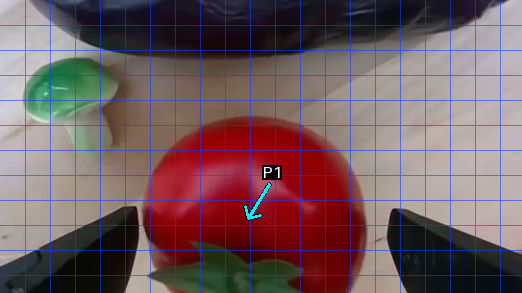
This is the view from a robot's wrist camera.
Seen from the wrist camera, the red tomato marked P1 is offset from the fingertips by 0.2 centimetres to the left.
